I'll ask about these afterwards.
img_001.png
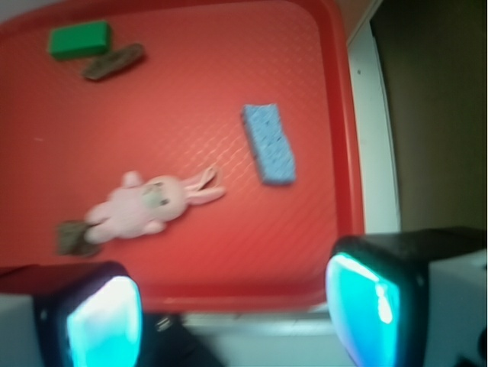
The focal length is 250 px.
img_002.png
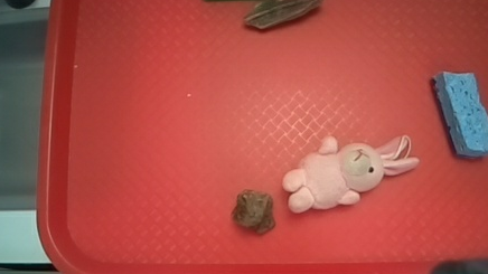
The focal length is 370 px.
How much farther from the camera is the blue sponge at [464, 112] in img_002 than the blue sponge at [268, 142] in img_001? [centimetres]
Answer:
8.2
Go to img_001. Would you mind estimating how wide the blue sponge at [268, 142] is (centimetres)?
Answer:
2.9
